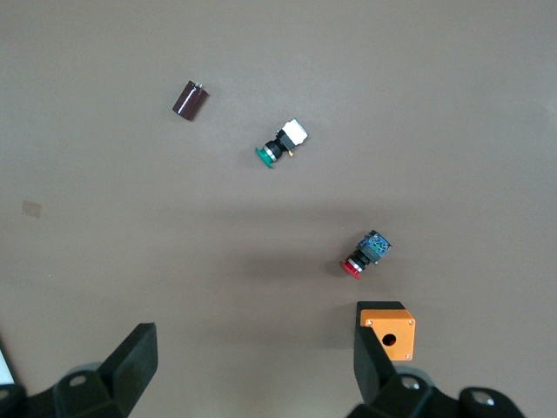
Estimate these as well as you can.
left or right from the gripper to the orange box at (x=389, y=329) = Right.
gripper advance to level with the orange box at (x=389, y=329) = 33.4 centimeters.
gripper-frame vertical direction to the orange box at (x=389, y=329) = Down.
